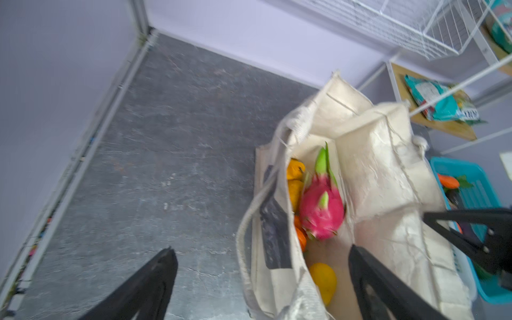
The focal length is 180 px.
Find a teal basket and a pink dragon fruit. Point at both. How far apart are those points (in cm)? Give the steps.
Teal basket: at (445, 168), depth ≈ 60.6 cm
Pink dragon fruit: at (320, 209), depth ≈ 34.3 cm
Offset in the image plane ≈ 51.6 cm
Depth offset = 60.6 - 34.3 = 26.3 cm
Distance = √(offset in the image plane² + depth offset²) = √(51.6² + 26.3²) = 57.9 cm
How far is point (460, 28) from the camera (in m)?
0.401
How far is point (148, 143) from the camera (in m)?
0.432
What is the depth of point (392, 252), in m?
0.281
